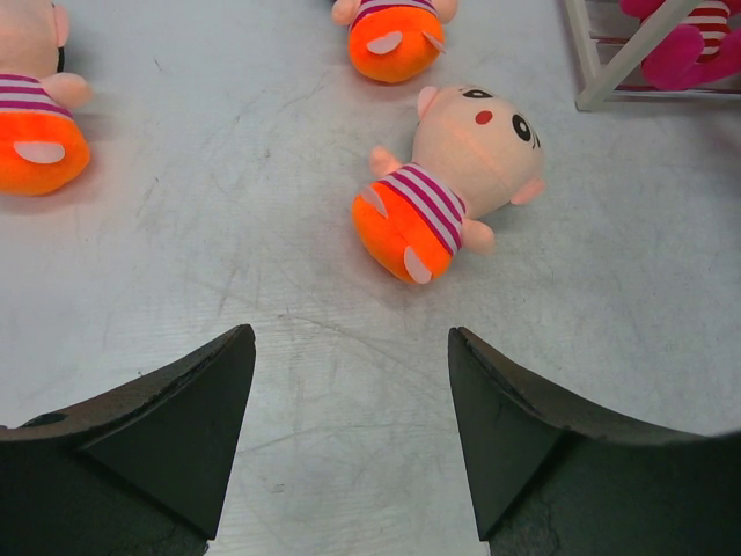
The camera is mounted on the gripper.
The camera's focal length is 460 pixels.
### Tapping the mid peach doll @ (477, 153) on its left side as the camera sees it: will that move the mid peach doll @ (477, 153) away from the shelved pink doll @ (698, 55)?
(1) no (2) yes
1

### If I pad the canvas so the shelved pink doll @ (698, 55) ends up centred, which side needs no padding, right or left?
(1) right (2) left
2

### Would a line sliding down from the top of the photo reach the mid peach doll @ (477, 153) before the shelved pink doll @ (698, 55)?
(1) no (2) yes
1

